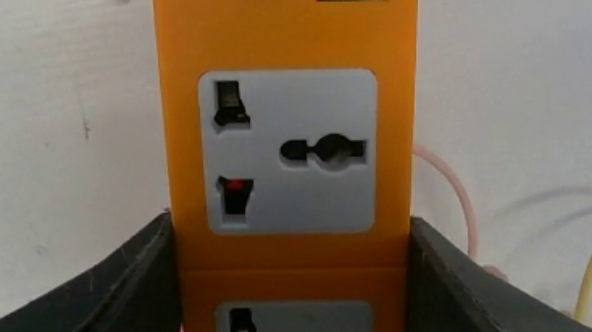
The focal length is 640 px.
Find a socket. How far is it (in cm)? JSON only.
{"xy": [289, 136], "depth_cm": 12.2}
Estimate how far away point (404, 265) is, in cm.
13.2
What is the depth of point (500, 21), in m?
0.220
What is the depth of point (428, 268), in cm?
11.4
